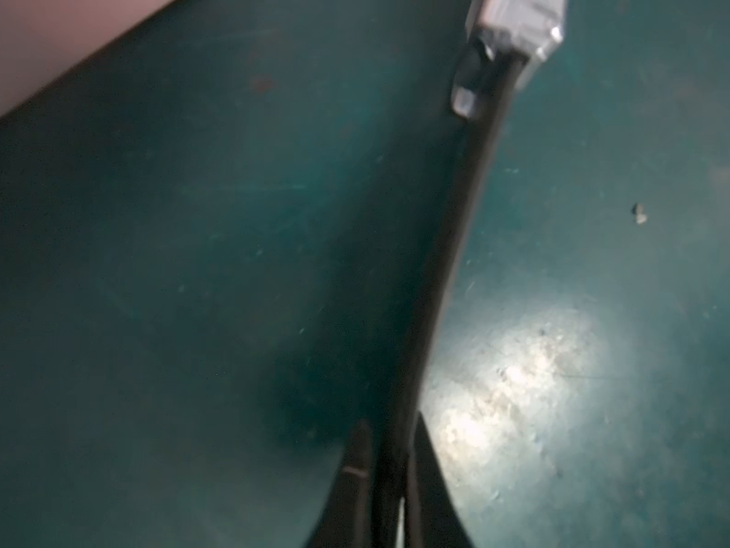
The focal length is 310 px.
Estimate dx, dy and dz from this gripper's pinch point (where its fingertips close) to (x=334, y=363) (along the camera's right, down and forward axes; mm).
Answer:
(-14, -21, 6)

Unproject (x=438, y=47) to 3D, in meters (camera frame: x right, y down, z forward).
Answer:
(0.024, -0.069, 0.098)

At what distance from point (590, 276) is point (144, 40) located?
0.528 feet

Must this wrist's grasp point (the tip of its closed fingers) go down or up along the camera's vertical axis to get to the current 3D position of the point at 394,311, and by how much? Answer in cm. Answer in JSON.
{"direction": "up", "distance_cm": 3.7}

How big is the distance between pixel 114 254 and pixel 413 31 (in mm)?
113

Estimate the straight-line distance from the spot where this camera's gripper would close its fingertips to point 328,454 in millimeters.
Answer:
19

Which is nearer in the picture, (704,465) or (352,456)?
(352,456)

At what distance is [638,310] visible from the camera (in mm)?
108

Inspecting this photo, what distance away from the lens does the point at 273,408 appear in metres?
0.10

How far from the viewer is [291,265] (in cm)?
9.9

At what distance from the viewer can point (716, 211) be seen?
0.11 meters

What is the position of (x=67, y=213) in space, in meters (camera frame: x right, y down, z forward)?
(-0.088, -0.017, 0.094)

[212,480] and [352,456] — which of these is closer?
[352,456]

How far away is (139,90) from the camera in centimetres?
9.3

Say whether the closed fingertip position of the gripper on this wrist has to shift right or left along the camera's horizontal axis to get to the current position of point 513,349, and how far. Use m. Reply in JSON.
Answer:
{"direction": "right", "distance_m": 0.048}

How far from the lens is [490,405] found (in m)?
0.11

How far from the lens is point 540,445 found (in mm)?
108

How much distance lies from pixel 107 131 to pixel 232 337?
68 mm

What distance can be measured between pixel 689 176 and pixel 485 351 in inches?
3.80

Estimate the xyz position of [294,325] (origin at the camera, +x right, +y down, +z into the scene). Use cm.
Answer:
(-2.2, 1.6, 10.0)

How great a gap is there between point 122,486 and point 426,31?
16.5 cm

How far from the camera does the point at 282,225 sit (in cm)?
9.8

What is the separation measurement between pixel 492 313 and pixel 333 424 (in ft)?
0.21

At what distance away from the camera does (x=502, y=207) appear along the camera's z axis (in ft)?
0.34
